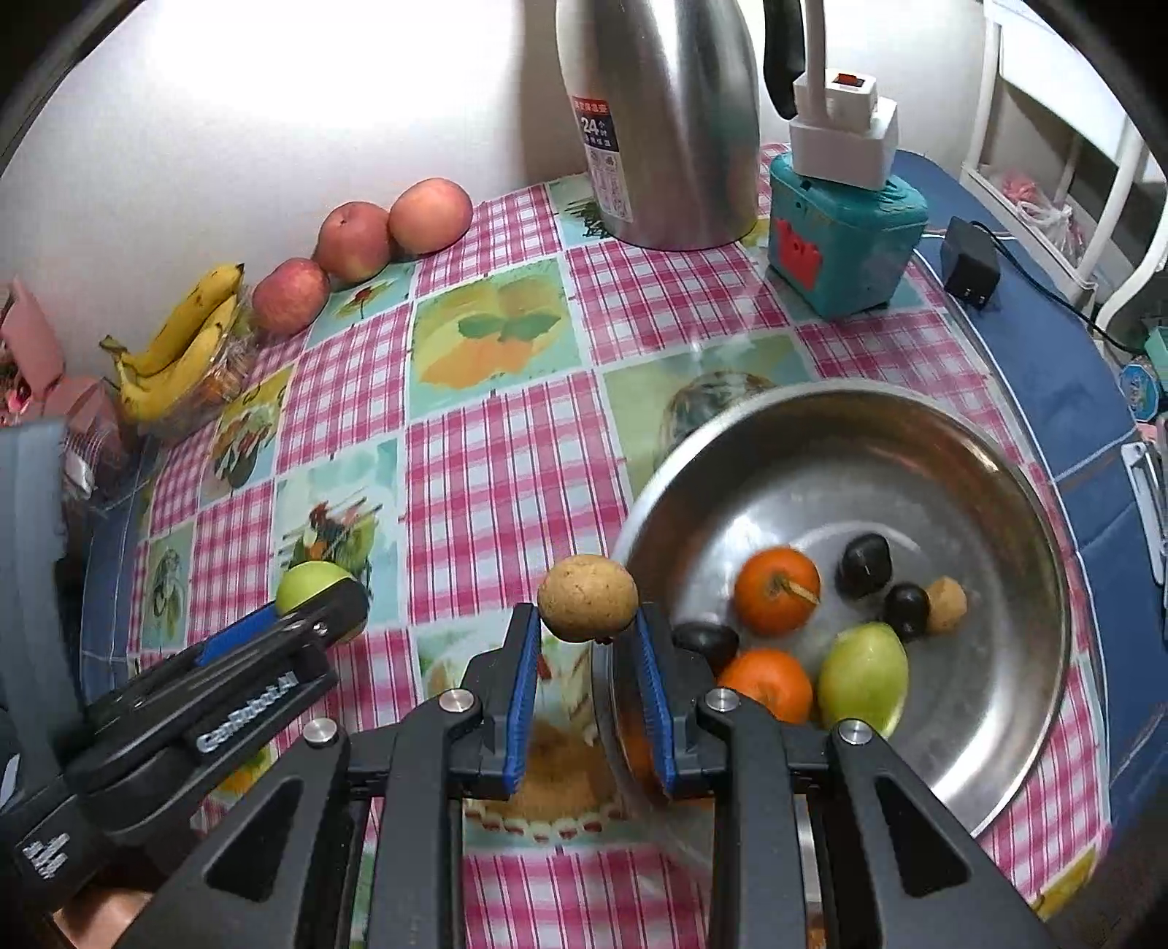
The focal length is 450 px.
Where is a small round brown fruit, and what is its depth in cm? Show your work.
Position in the image: (585, 598)
Opposite edges: (537, 605), (636, 589)
Apparent size = √((636 - 537)² + (605 - 589)²) = 100 px
Real size ≈ 2.6 cm
Distance = focal length × real size / apparent size = 450 × 2.6 / 100 = 11.7 cm
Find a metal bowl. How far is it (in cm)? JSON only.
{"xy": [812, 466], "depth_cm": 19.3}
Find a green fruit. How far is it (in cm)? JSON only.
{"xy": [866, 667], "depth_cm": 13.1}
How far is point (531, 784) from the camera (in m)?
0.173
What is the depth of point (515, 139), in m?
0.300
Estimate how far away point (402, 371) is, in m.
0.276
